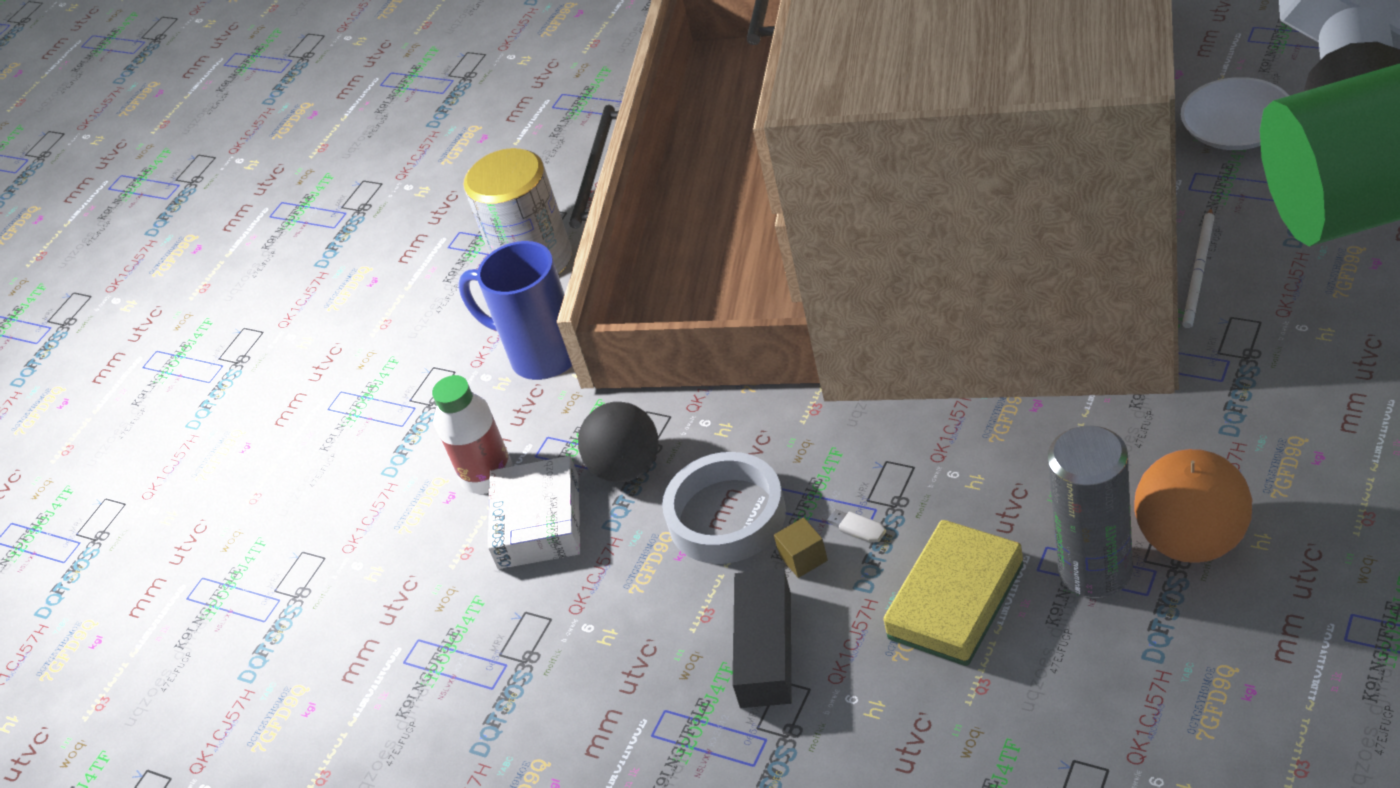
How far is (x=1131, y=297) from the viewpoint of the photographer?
52.60 inches

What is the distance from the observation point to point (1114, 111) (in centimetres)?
121.4

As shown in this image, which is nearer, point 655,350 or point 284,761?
point 284,761

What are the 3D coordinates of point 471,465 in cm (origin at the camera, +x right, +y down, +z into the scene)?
(-18.6, 5.8, 145.3)

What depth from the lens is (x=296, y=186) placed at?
1830mm

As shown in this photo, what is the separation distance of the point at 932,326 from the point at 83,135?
3.508 ft

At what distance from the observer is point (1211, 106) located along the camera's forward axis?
5.314 feet

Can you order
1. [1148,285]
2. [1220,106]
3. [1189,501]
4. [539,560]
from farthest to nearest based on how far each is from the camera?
[1220,106] > [539,560] > [1148,285] > [1189,501]

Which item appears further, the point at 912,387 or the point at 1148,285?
the point at 912,387

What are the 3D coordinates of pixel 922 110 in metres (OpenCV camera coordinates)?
(0.156, -0.198, 1.249)

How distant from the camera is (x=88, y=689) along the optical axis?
4.651 ft

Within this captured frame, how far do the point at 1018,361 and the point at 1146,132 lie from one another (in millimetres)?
244

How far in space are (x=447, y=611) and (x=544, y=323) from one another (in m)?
0.267

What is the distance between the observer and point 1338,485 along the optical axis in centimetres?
131.1

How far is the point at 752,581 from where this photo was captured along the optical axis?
1.321m

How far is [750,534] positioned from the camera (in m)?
1.360

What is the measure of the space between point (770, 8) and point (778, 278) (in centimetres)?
36.9
